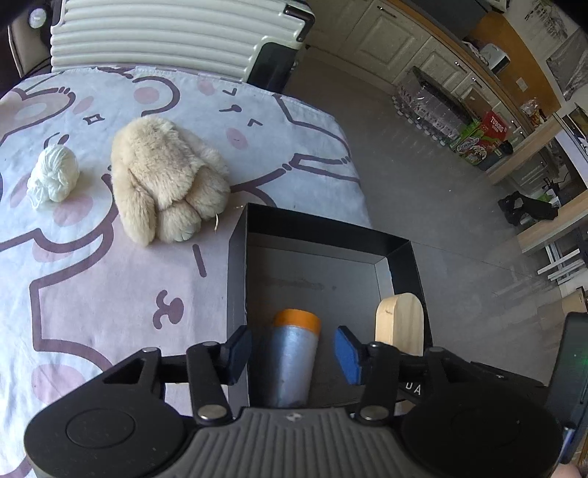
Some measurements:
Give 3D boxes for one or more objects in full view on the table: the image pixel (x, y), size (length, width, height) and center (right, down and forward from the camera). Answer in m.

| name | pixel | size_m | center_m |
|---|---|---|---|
| beige plush toy | [166, 181] | [0.128, 0.109, 0.071] | [-0.129, -0.064, 0.254] |

